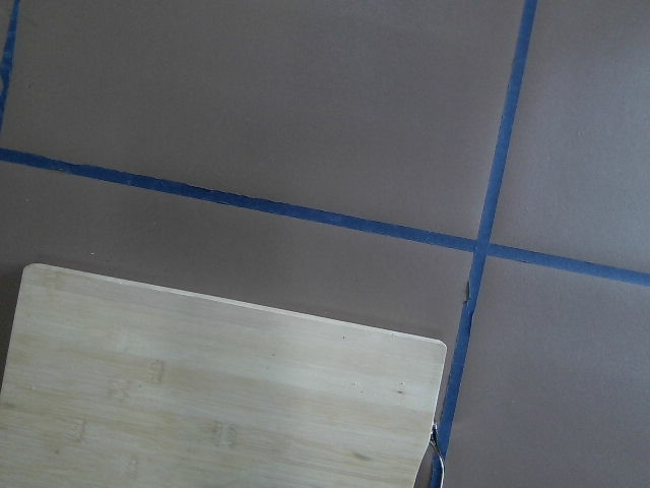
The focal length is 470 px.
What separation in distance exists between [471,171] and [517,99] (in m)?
0.070

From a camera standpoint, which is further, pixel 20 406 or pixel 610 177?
pixel 610 177

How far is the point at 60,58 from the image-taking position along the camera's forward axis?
0.377 meters

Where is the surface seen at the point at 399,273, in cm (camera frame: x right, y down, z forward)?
(6.0, 2.6, 38.4)

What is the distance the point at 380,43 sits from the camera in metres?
0.383

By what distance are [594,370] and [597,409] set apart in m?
0.032

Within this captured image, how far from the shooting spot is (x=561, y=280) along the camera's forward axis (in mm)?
387

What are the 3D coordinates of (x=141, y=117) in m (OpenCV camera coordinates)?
(-0.149, -0.101, 0.379)

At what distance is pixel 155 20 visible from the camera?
37.9 cm

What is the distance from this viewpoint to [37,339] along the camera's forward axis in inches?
14.27

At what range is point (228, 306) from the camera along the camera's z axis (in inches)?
14.51

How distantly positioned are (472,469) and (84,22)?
48.2 cm

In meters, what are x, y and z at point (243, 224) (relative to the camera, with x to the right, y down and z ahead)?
(-0.067, -0.015, 0.381)

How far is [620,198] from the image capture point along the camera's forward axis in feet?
1.273

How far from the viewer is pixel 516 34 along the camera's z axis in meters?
0.385

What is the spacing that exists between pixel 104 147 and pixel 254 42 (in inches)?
5.84

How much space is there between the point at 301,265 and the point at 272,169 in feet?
0.268

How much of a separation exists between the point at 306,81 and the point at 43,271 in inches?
10.06

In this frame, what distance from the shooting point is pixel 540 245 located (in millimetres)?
387
